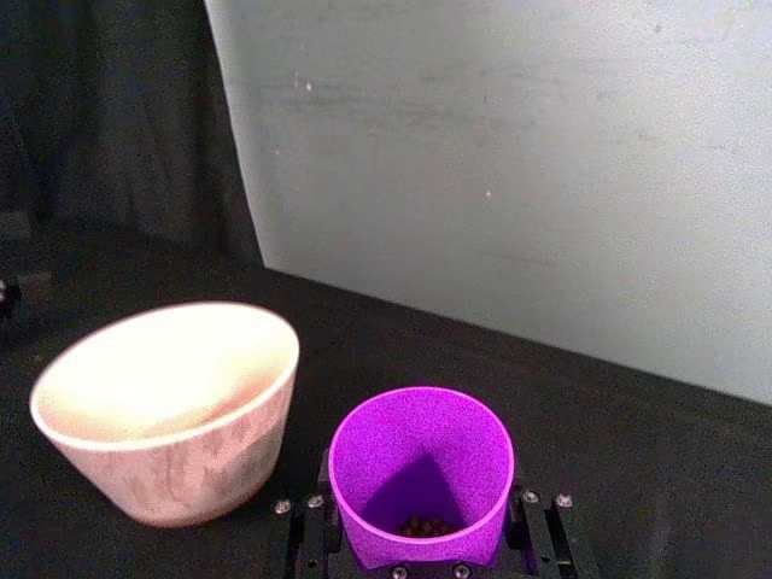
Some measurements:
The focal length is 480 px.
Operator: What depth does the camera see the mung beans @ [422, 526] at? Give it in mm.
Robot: 165
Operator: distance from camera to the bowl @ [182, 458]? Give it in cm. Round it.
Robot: 21
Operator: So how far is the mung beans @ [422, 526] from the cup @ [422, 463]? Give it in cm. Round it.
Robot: 2
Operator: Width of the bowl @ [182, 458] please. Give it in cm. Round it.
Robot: 13
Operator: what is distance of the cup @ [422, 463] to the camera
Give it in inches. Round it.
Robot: 6
